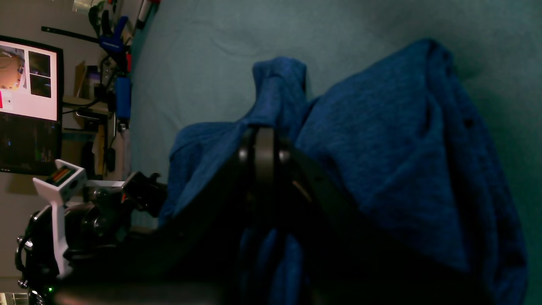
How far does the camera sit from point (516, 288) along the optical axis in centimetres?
7.7

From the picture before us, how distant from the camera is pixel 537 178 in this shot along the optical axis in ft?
0.255

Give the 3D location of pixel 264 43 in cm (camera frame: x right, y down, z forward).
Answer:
(-0.6, -9.0, 19.2)

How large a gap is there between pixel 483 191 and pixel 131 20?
2.693ft

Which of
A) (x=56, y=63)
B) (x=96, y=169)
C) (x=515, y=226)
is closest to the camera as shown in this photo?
(x=515, y=226)

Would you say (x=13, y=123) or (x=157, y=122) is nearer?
(x=157, y=122)

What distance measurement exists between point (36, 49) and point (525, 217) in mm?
1081

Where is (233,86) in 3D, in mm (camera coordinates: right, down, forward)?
(-38, -65, 228)

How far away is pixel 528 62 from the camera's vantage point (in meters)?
0.080

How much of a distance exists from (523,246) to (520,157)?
31 millimetres

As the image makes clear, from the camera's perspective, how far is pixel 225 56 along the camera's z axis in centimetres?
24.1

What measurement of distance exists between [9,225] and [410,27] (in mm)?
2088

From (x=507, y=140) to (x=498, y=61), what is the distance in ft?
0.099

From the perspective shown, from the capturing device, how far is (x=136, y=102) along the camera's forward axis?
60.6 cm

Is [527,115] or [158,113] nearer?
[527,115]

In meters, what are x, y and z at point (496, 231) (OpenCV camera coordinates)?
(0.072, 0.025, 0.074)

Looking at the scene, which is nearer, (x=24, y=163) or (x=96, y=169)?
(x=24, y=163)

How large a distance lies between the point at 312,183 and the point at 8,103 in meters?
1.239

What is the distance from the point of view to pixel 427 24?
104 millimetres

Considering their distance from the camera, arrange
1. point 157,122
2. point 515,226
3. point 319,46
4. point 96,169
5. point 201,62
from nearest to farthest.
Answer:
point 515,226
point 319,46
point 201,62
point 157,122
point 96,169

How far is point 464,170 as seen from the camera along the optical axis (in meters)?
0.077

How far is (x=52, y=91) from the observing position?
0.821 meters

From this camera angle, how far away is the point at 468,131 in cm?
8.0
